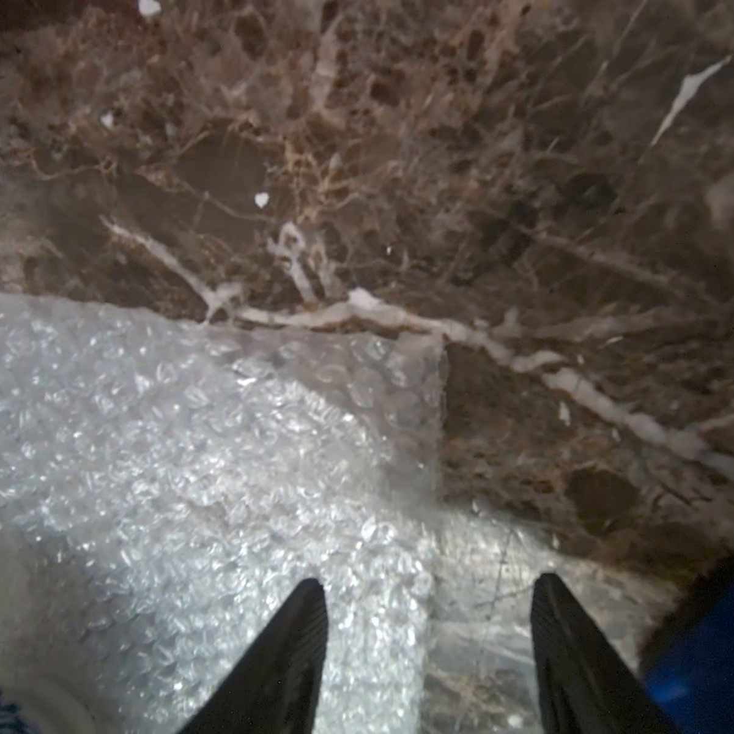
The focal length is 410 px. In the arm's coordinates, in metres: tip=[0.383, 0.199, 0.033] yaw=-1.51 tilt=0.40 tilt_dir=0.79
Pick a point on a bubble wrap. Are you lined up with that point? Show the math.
Bubble wrap: at (106, 472)
Spot straight below the gripper: (449, 547)
Gap right in the picture ≈ -0.123 m
Gap up in the picture ≈ 0.006 m
Picture right, in the arm's axes = (cos(yaw), sin(yaw)) = (cos(-1.51), sin(-1.51)) = (0.061, -0.998)
Picture up, in the arm's axes = (-sin(yaw), cos(yaw)) = (0.998, 0.061)
Move = gap right × picture right + gap up × picture up = -0.123 × (0.061, -0.998) + 0.006 × (0.998, 0.061) = (-0.002, 0.123) m
Target = tip + move = (0.383, 0.199) + (-0.002, 0.123) = (0.381, 0.322) m
Length of the move = √((-0.002)² + 0.123²) = 0.123 m
Lined up (within 0.02 m)? 0.123 ≥ 0.02, so no
